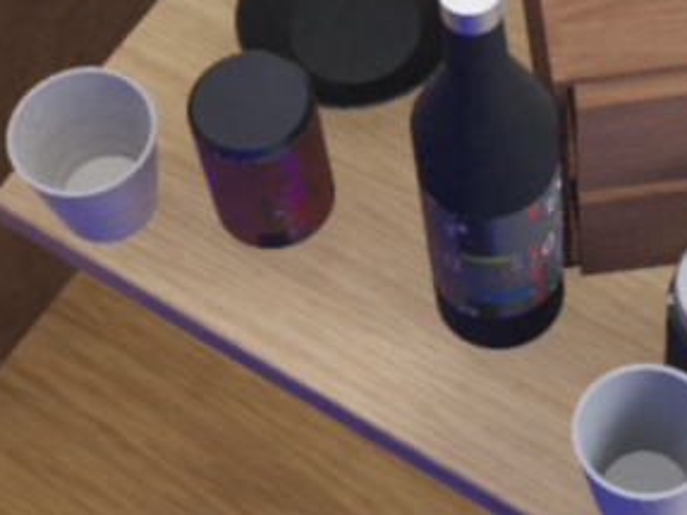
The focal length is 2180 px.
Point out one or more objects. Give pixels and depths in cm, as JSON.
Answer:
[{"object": "plate", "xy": [350, 8], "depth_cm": 138.7}]

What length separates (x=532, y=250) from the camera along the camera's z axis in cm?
117.3

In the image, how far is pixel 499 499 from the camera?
1219 mm

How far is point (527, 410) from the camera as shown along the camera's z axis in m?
1.241

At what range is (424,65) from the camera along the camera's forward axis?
4.417 feet

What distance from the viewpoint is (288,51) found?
137.4 centimetres
